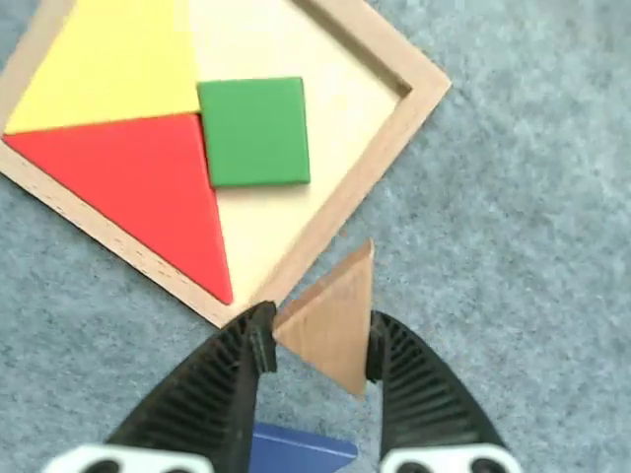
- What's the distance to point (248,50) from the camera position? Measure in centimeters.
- 15.4 centimeters
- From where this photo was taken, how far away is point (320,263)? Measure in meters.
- 0.173 meters
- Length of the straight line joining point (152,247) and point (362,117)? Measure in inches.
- 3.5 inches
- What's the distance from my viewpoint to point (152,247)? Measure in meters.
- 0.162 meters
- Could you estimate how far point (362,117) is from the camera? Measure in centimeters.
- 15.9 centimeters
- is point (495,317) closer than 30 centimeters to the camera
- Yes
